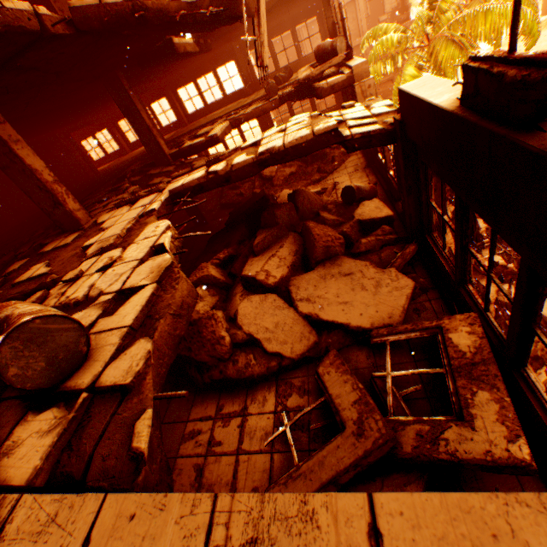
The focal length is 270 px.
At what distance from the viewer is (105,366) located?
2062 mm

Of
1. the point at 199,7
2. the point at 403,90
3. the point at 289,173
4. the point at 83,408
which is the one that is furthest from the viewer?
the point at 289,173

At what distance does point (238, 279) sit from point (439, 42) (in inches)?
614

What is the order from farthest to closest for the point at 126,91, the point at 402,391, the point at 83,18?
the point at 126,91 > the point at 83,18 > the point at 402,391

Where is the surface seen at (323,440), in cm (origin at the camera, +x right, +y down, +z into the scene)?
(69, 231, 378)

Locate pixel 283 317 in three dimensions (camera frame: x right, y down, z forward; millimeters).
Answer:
(180, 805, 5004)

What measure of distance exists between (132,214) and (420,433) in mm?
5606

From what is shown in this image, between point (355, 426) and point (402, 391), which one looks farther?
point (402, 391)

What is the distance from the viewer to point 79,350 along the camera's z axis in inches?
83.9

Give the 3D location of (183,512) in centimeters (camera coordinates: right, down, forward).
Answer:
(-34, 89, 102)

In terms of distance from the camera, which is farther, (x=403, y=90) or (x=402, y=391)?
(x=403, y=90)

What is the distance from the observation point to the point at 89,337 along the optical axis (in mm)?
2170

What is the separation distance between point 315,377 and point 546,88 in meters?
3.95

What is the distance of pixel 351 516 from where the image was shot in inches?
32.8

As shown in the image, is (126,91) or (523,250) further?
(126,91)

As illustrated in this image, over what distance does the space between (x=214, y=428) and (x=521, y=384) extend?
4.25 metres

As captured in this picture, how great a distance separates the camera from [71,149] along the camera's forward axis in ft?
50.0

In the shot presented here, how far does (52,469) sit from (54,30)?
6.03 meters

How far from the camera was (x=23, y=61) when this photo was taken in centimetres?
461

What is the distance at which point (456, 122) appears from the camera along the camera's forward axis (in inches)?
104

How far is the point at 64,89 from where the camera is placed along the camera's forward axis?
7.75 m

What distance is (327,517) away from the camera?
853 mm

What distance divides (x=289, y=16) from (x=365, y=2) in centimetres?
1496
